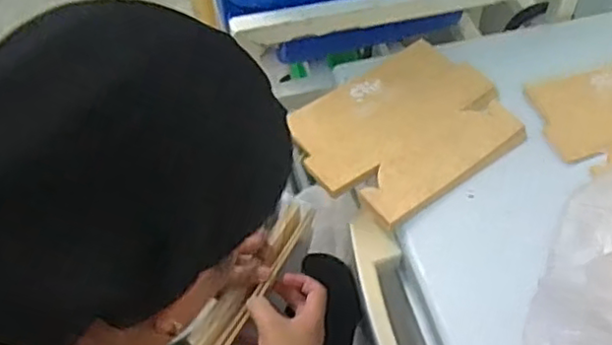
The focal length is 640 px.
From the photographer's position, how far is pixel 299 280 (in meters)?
0.73

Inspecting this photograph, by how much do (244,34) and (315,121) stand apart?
0.404ft

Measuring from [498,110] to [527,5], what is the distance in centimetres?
26.1

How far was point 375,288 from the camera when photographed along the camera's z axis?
0.62 meters

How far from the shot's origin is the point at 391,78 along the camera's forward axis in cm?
75.4

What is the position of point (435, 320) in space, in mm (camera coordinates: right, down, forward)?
(123, 135, 586)

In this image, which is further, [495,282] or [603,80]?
[603,80]

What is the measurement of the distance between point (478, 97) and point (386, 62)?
12.5cm

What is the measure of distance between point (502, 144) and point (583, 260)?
0.23m

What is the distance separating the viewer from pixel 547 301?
46.9cm

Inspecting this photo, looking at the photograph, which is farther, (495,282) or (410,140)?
(410,140)

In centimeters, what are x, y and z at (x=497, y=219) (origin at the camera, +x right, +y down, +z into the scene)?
(19.7, 4.7, 63.1)

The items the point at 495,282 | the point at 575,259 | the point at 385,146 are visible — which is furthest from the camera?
the point at 385,146

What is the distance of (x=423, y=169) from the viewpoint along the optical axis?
0.66 meters

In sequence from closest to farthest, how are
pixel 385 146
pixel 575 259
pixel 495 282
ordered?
1. pixel 575 259
2. pixel 495 282
3. pixel 385 146

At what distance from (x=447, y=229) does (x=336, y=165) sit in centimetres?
13.2

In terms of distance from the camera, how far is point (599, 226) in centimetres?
46.1

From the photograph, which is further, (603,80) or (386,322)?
(603,80)

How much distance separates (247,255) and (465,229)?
242mm

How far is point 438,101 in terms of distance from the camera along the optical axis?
2.373ft

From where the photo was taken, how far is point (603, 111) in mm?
671

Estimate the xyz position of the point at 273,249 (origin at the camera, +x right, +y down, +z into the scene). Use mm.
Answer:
(-30, 85, 736)

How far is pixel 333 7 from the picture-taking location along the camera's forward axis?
721 millimetres
